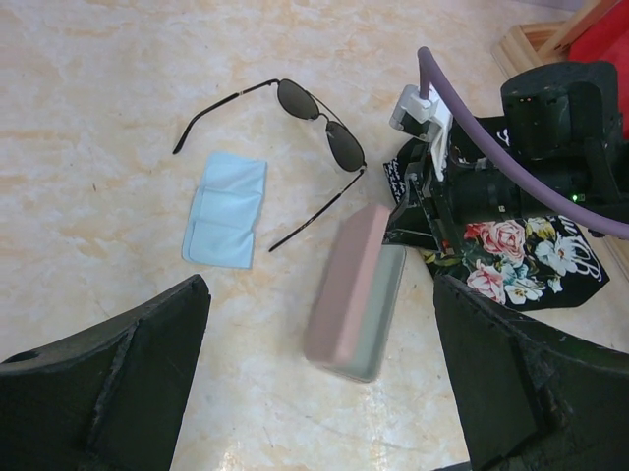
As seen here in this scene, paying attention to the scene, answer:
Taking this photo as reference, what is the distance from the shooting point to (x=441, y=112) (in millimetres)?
308

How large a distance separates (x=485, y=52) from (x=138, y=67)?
53.0 centimetres

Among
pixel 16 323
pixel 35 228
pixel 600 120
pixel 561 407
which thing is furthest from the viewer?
pixel 35 228

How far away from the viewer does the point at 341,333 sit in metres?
0.330

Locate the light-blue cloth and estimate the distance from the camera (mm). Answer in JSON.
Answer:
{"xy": [226, 211], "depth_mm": 405}

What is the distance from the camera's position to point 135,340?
0.091m

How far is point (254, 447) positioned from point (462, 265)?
29.6cm

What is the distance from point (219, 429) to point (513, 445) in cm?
31.5

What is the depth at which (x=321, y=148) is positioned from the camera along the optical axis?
0.475 metres

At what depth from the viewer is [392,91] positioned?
54.0 centimetres

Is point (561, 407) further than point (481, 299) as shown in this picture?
No

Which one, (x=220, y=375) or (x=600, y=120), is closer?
(x=600, y=120)

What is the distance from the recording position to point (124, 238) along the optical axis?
1.234 feet

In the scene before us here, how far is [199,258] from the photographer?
0.387m

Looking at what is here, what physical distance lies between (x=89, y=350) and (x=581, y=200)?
32.6cm

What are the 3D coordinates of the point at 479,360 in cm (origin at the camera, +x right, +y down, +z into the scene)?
(4.5, 3.5, 10.7)

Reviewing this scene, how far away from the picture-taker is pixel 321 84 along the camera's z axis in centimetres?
51.0

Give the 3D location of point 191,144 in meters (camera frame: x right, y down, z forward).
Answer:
(-0.144, -0.103, 0.430)

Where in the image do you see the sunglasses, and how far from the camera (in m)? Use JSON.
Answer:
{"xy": [297, 99], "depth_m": 0.448}
